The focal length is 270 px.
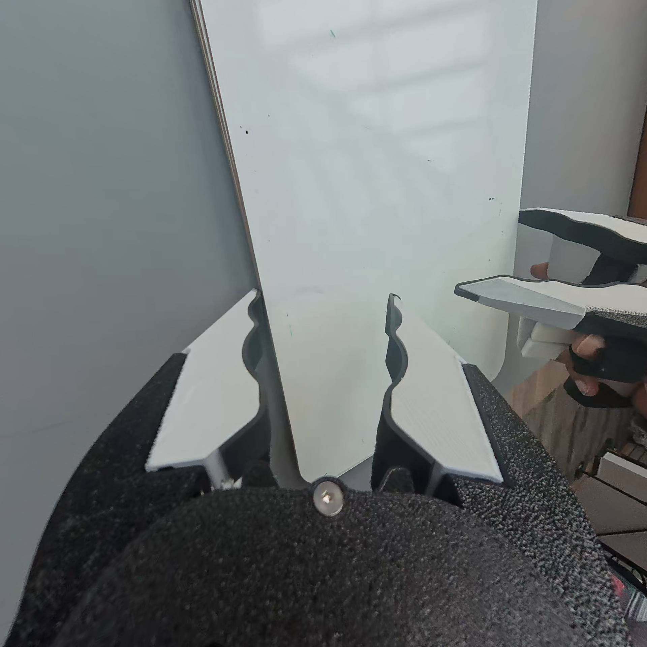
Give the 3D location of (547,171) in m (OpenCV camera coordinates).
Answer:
(0.216, -0.147, 0.262)

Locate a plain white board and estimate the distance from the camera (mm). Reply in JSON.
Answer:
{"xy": [367, 175], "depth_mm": 155}

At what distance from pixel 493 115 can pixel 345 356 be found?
201mm

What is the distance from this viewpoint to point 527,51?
0.20m

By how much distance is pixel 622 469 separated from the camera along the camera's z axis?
11.489ft

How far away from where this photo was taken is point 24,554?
4.91 inches

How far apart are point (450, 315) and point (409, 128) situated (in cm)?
13.5

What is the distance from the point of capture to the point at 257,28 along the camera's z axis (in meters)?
0.11

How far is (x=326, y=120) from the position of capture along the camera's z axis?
0.449 feet

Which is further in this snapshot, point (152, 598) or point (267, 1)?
point (267, 1)

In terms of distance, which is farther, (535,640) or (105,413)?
(105,413)

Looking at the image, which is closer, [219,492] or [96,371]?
[219,492]

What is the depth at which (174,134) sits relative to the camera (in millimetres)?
119

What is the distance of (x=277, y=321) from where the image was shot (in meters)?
0.15

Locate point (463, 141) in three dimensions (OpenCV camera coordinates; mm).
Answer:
(96, -124, 185)

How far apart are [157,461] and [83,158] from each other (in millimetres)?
120

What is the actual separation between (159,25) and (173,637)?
18.3 centimetres

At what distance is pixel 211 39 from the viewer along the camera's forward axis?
0.11 meters
